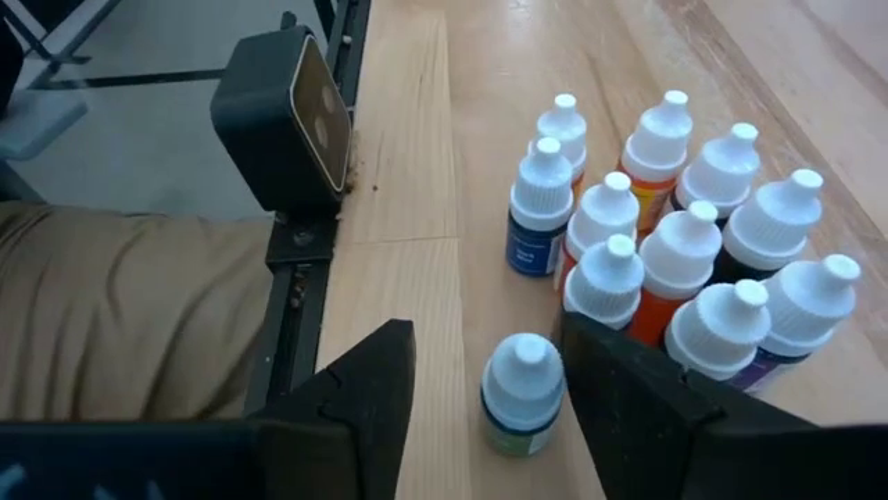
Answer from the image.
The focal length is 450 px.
In a 180-degree rotated copy of this photo, is the gripper to the right of the small white-capped bottle at pixel (812, 300)?
yes
Would a small leftward shift of the gripper, as seen by the wrist camera, take it toward or away from the small white-capped bottle at pixel (812, 300)?
away from
To look directly at the white cap at pixel (719, 325), should a person facing the camera head-on turn left or right?
left
